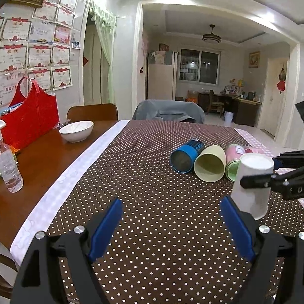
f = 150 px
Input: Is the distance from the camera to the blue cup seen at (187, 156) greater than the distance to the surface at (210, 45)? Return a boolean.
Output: false
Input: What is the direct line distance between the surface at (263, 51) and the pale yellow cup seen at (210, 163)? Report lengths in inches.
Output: approximately 181.3 in
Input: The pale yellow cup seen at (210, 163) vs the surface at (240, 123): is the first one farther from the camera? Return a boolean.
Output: false
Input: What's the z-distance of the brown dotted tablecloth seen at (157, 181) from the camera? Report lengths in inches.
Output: approximately 14.7 in
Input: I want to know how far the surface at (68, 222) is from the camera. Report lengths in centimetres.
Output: approximately 24.8 cm
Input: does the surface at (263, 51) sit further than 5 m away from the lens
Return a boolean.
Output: false
